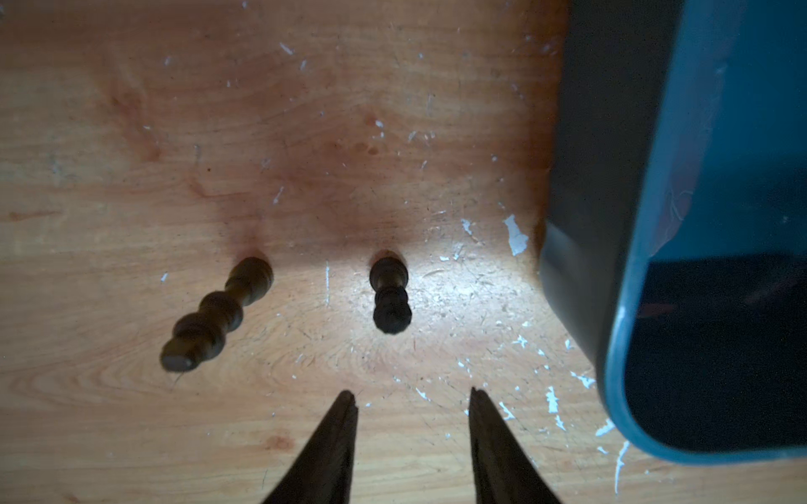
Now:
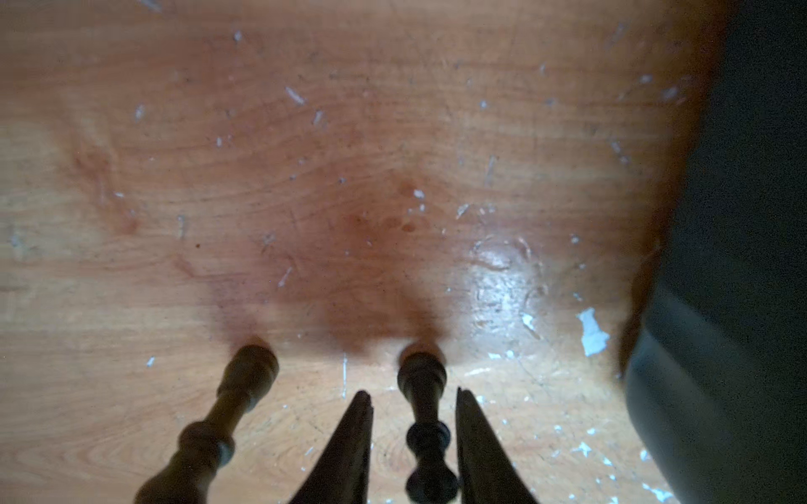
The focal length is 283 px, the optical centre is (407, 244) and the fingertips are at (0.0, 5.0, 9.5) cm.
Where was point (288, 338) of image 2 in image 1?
[281, 249]
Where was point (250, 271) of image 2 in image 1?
[250, 190]
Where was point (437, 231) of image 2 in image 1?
[394, 154]
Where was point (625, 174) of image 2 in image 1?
[523, 106]
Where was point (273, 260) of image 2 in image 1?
[269, 181]
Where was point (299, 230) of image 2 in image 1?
[290, 154]
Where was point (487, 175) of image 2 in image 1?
[428, 108]
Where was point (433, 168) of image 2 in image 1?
[388, 103]
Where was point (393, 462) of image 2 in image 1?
[370, 364]
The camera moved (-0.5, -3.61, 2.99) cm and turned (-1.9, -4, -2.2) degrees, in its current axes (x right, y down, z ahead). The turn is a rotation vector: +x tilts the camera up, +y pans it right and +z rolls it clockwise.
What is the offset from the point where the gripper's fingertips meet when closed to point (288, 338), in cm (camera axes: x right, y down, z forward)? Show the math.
In image 1: (281, 249)
Lens distortion: small
Without the rotation = (281, 249) rotated by (1.9, 4, 2.2) degrees = (304, 235)
Disparity in y = 235 - 338 = -103 px
Pixels from centre = 235 - 244 = -9 px
Depth = (focal length · move down - pixels from centre · move ahead) / disparity = (283 · (-3.61) - (-9) · 2.99) / (-103) = (-1021.63 - (-26.91)) / (-103) = -994.72 / (-103) = 9.7 cm
Right of the camera ≈ -4.0 cm
Down from the camera ≈ 3.0 cm
Offset = (right, down, depth) - fingertips = (-4.0, 3.0, 9.7) - (0.0, 5.0, 9.5) = (-4.0, -2.0, 0.2) cm
Between the fingers? maybe
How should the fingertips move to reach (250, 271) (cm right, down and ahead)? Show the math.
In image 1: (250, 190)
Lens distortion: small
Without the rotation = (250, 190) rotated by (1.9, 4, 2.2) degrees = (276, 177)
Disparity in y = 177 - 271 = -94 px
Pixels from centre = 177 - 244 = -67 px
Depth = (focal length · move down - pixels from centre · move ahead) / disparity = (283 · (-3.61) - (-67) · 2.99) / (-94) = (-1021.63 - (-200.33)) / (-94) = -821.3 / (-94) = 8.7 cm
Right of the camera = (x - centre x) · depth / focal length = (250 - 407) · 8.7 / 283 = -4.8 cm
Down from the camera = (y - centre y) · depth / focal length = (271 - 244) · 8.7 / 283 = 0.8 cm
Offset = (right, down, depth) - fingertips = (-4.8, 0.8, 8.7) - (0.0, 5.0, 9.5) = (-4.8, -4.2, -0.8) cm
Between the fingers? no
